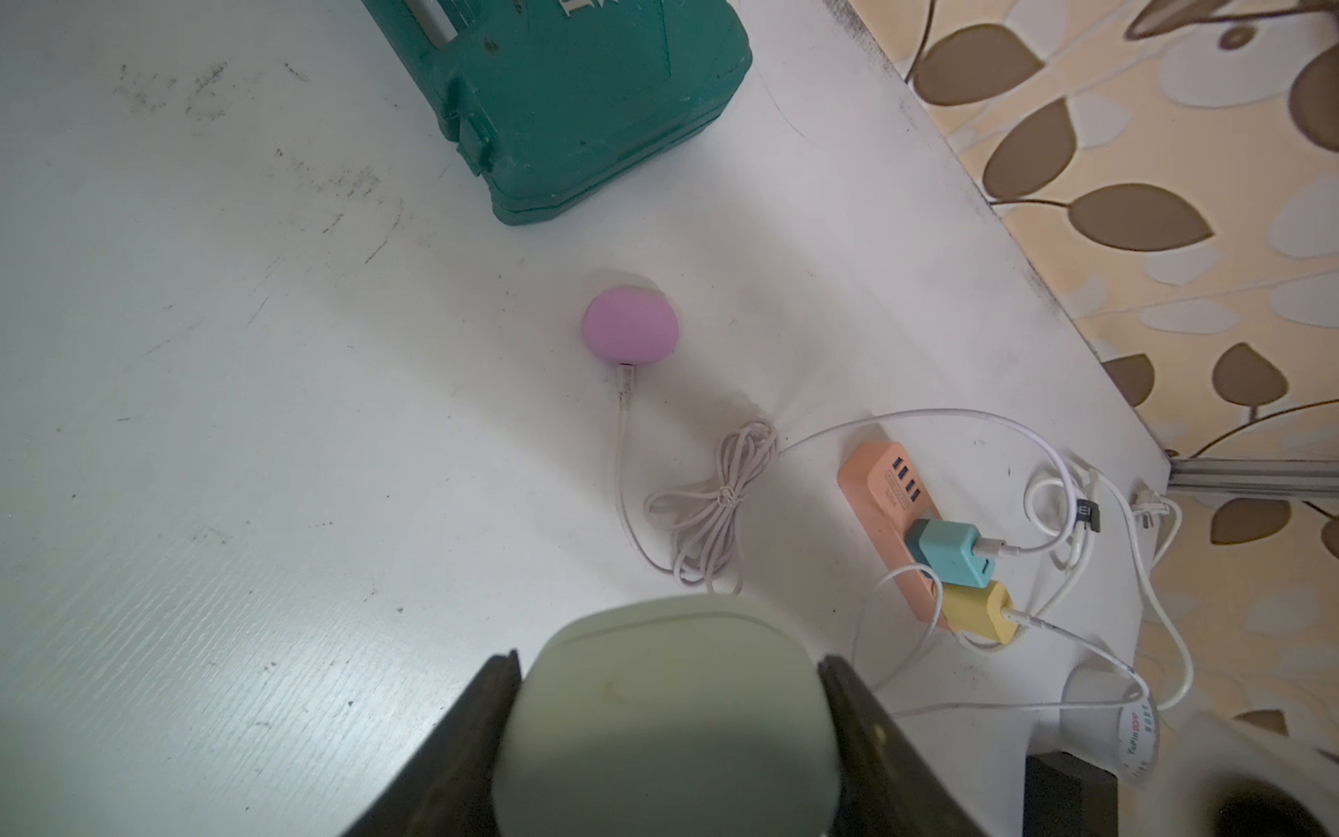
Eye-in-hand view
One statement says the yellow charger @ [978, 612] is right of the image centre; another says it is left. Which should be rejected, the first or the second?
The second

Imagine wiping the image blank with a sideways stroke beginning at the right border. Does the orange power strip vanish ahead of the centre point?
Yes

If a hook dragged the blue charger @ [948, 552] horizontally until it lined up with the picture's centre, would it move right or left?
Left

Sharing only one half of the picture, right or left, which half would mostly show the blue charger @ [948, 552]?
Right

